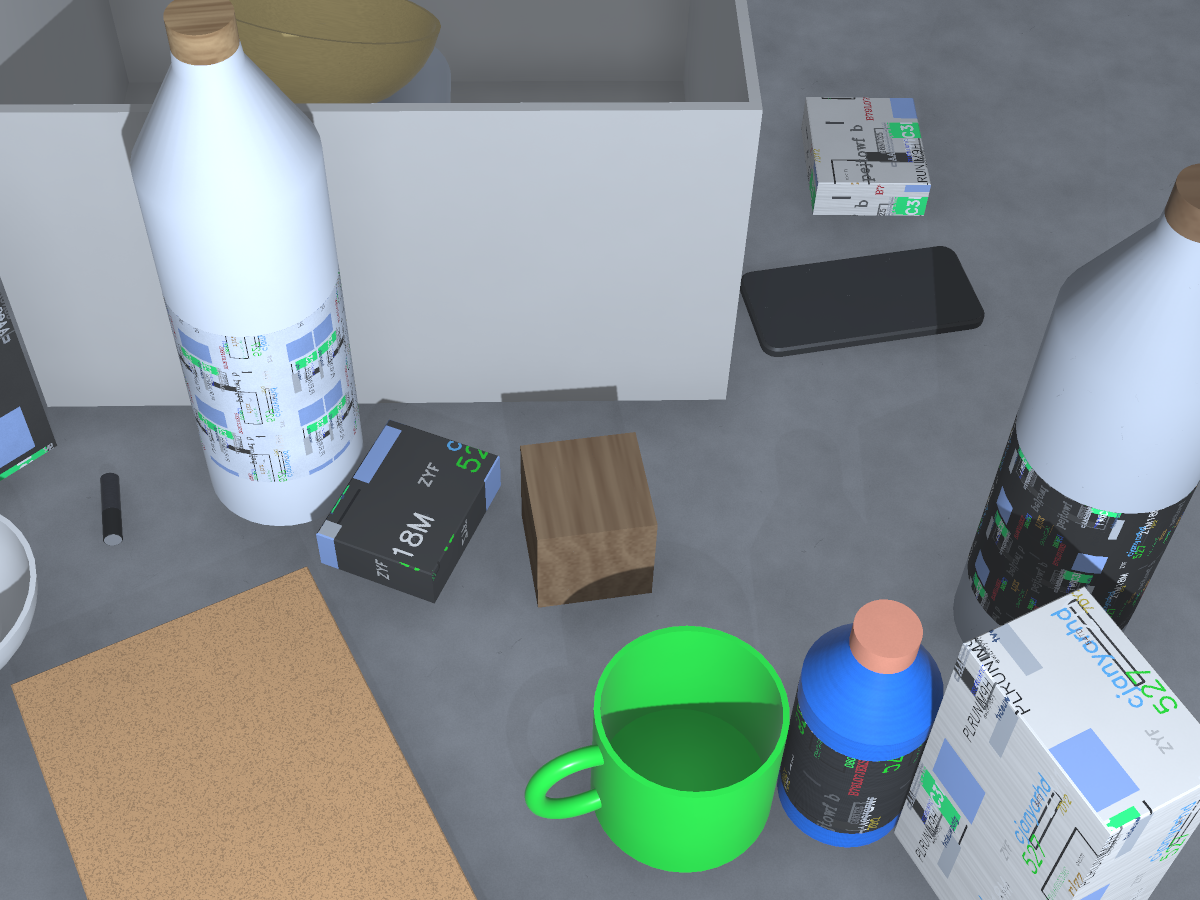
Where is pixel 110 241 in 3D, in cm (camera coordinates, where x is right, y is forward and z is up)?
(-25.8, 87.2, 11.0)

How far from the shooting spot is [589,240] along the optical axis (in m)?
0.883

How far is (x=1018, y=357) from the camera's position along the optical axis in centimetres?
101.7

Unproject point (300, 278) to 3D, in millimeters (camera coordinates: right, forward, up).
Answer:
(-143, 791, 82)

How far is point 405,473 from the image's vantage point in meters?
0.913

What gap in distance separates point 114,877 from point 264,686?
115mm

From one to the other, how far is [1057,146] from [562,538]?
1.681 feet

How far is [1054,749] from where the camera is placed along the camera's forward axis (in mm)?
648

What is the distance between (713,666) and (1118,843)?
9.06 inches

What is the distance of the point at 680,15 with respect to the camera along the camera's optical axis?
1127mm

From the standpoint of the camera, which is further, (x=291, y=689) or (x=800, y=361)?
(x=800, y=361)

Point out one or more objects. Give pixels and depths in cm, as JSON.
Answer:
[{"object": "box", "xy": [410, 510], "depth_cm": 89.7}]

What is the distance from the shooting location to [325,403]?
86.5 centimetres

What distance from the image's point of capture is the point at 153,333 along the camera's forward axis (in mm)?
928

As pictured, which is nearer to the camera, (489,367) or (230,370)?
(230,370)

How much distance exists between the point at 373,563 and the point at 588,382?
0.575 ft

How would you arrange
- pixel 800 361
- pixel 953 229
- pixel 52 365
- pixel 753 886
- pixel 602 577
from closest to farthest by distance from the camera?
pixel 753 886 < pixel 602 577 < pixel 52 365 < pixel 800 361 < pixel 953 229

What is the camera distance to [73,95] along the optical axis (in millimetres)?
1014
